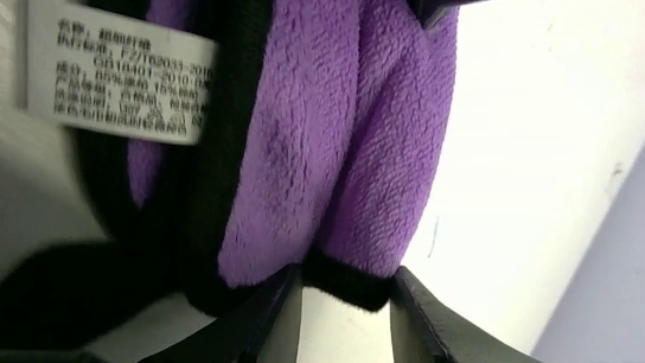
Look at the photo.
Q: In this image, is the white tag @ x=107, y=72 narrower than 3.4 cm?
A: yes
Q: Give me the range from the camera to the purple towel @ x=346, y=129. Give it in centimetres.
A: 12.7
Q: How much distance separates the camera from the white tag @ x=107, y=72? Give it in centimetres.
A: 8.6
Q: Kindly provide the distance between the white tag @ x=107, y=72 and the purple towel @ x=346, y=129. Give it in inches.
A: 2.4
